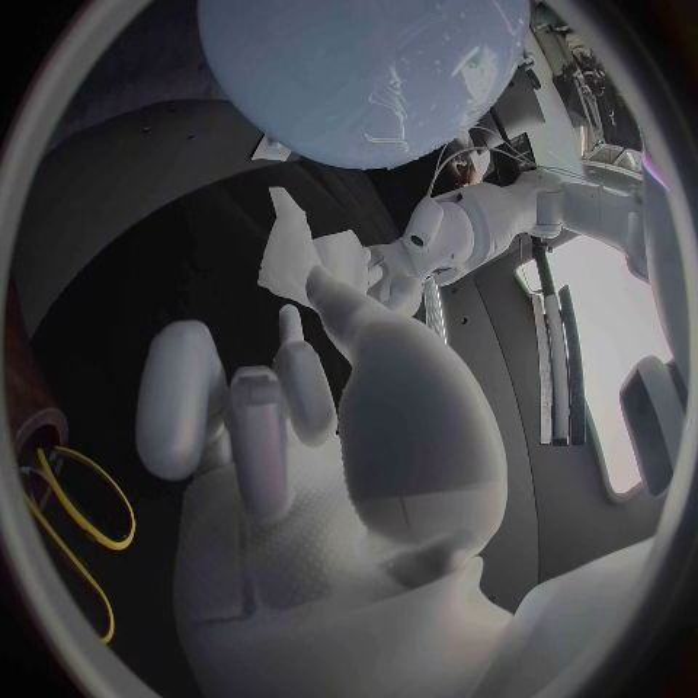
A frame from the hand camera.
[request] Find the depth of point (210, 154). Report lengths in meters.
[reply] 0.175
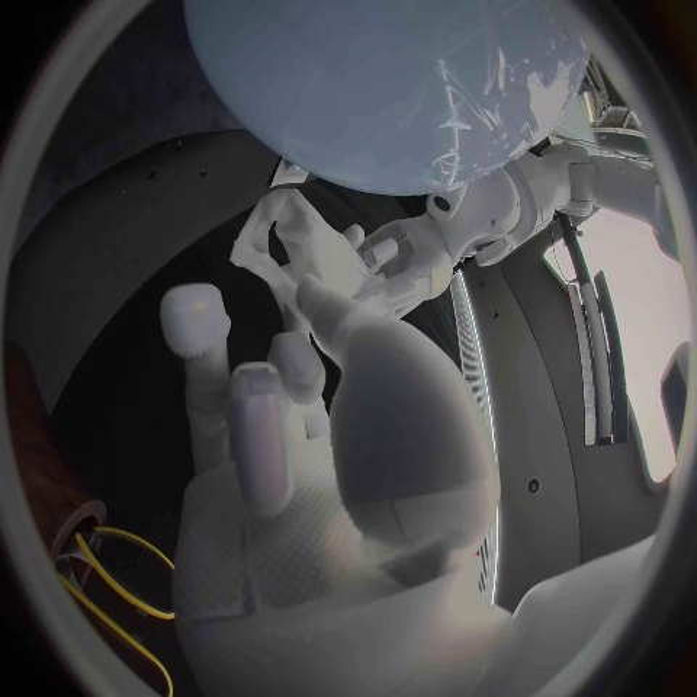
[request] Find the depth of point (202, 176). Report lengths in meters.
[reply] 0.142
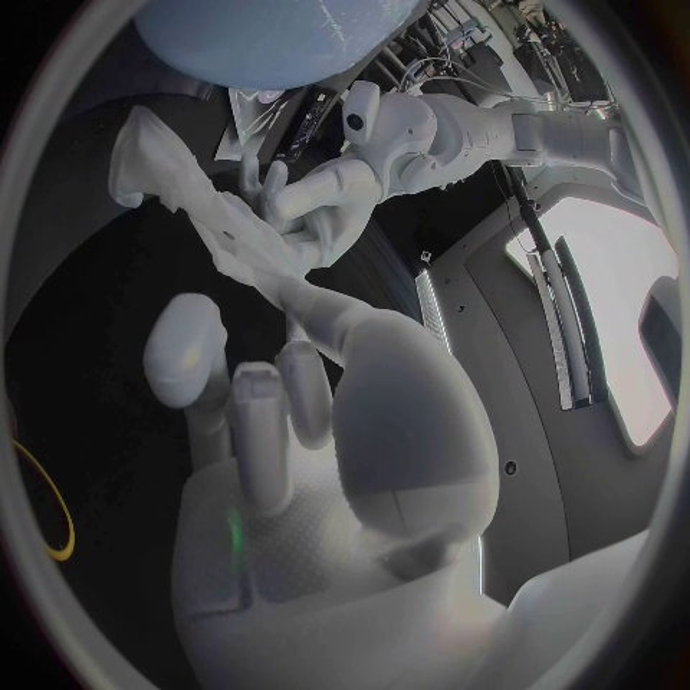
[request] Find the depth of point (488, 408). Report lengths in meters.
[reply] 1.128
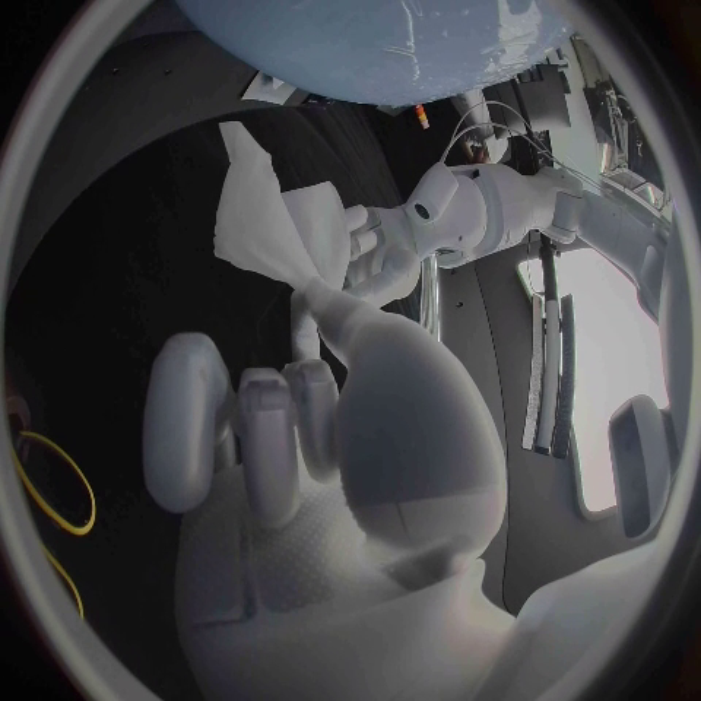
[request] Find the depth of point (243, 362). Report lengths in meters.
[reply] 0.499
